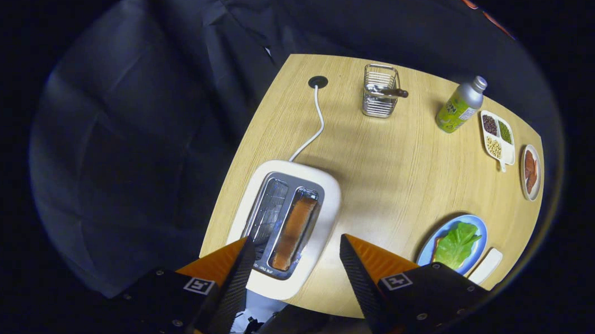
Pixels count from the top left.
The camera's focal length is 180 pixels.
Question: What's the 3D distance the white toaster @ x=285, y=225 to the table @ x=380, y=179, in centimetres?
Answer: 25.4cm.

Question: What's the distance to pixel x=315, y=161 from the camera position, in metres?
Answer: 0.427m.

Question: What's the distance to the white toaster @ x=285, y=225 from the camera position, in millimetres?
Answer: 218mm.

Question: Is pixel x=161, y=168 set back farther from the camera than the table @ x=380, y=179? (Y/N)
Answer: Y.

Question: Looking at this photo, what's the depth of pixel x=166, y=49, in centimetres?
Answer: 40.2cm.

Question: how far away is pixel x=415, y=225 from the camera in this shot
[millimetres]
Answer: 316mm.

